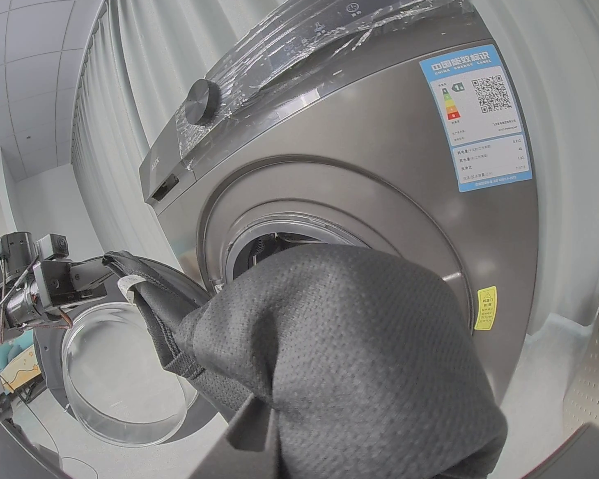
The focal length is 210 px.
Operator: What's the depth to the point at column 131, row 223?
Robot: 153 cm
Operator: Please determine how far apart the point at column 134, row 378 and the point at column 448, row 152 are.
Robot: 61 cm
Operator: does the point at column 412, row 146 sit closer to the lens than the point at column 134, row 378 does
(yes/no)
Robot: yes
Operator: Say the depth of the point at column 199, row 196.
Robot: 32 cm
Operator: which one closer to camera, the point at column 226, row 230 or the point at column 448, row 152?
Robot: the point at column 448, row 152
Operator: What's the depth of the point at column 151, row 182 in this frame?
Robot: 37 cm
Operator: So how far is the point at column 199, row 196 from the point at column 226, row 230?
Robot: 7 cm
